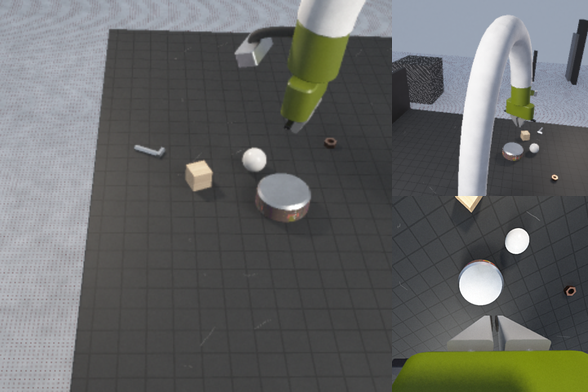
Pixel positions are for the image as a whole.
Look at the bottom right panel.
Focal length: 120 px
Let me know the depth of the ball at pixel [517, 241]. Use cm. Roughly 19.4 cm
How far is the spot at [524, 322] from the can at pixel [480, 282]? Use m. Roughly 0.158 m
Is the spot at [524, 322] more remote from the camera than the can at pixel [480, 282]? Yes
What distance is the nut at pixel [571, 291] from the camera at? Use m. Roughly 0.274 m
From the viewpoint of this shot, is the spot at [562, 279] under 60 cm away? Yes
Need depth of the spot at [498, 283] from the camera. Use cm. Roughly 22.4 cm
